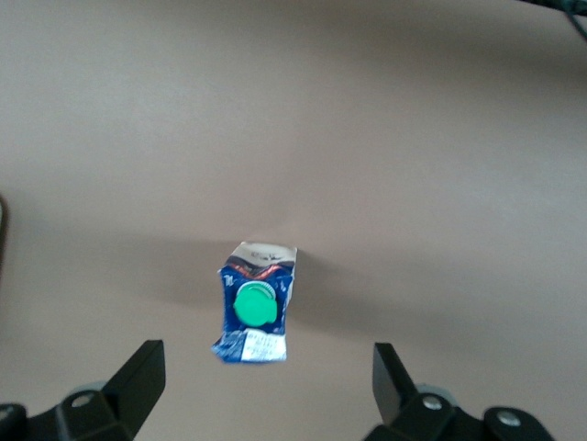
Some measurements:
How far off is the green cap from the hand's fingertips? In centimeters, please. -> Roughly 14.0 cm
